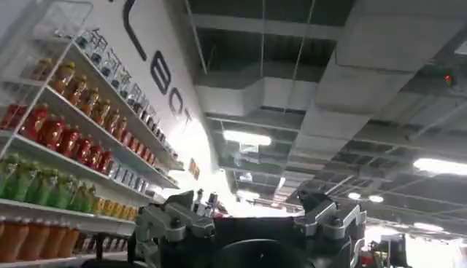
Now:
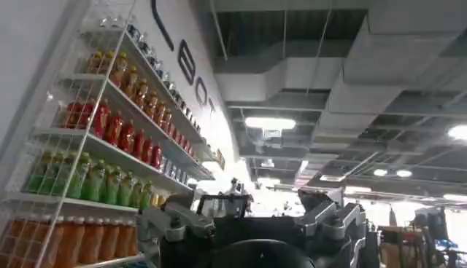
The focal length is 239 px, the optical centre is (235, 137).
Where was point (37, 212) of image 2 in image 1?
out of view
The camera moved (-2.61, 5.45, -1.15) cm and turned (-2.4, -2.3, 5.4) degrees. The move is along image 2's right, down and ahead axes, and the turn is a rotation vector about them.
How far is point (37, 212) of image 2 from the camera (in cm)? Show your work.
Match in image 1: out of view, so can't triangulate
Estimated depth ≈ 85.3 cm
